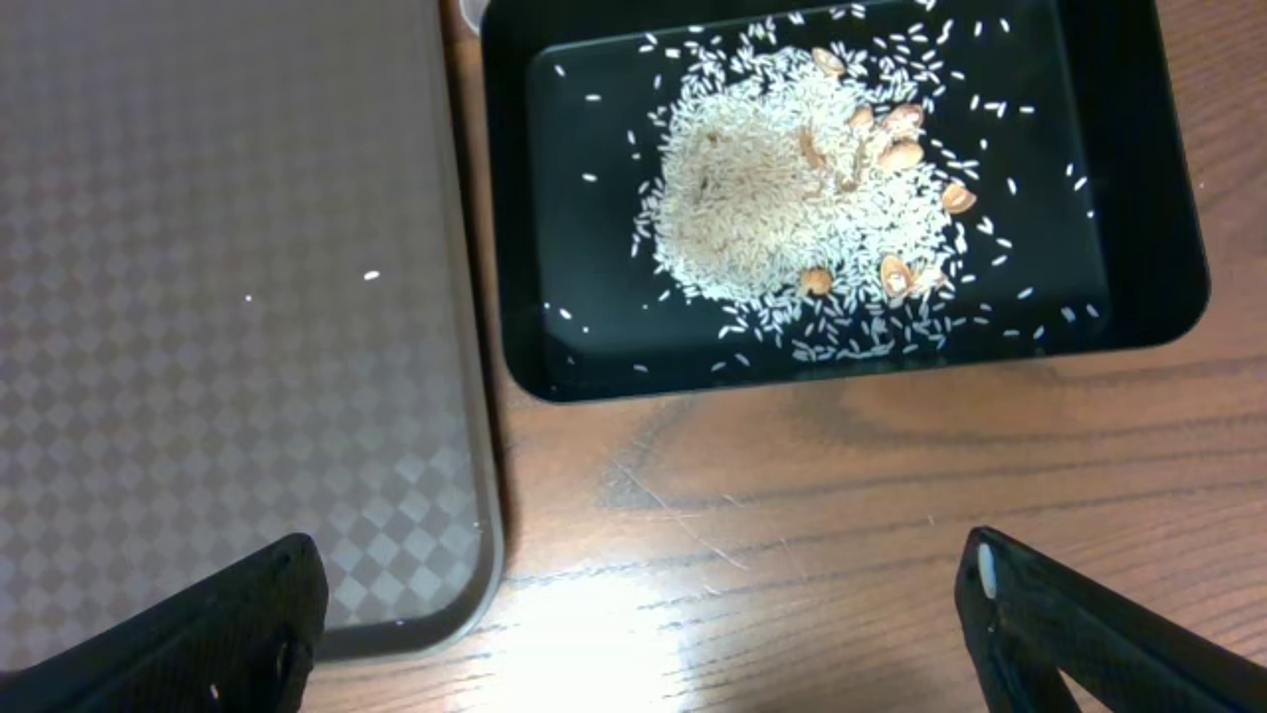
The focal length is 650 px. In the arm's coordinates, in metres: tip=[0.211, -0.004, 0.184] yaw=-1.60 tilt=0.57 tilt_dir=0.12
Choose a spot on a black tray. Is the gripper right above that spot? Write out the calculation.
Black tray: at (1111, 266)
Spot straight below the gripper: (670, 491)
Offset right in the image ~ 0.191 m
Offset up in the image ~ 0.098 m
Image right, in the arm's axes = (cos(yaw), sin(yaw)) = (cos(-1.60), sin(-1.60)) = (-0.029, -1.000)
Image up, in the arm's axes = (-sin(yaw), cos(yaw)) = (1.000, -0.029)
Move = offset right * image right + offset up * image up = 0.191 * (-0.029, -1.000) + 0.098 * (1.000, -0.029) = (0.092, -0.194) m
Goal = tip + move = (0.211, -0.004) + (0.092, -0.194) = (0.303, -0.198) m
Distance to move = sqrt(0.092**2 + (-0.194)**2) = 0.215 m
Lined up (within 0.02 m)? 0.215 >= 0.02, so no
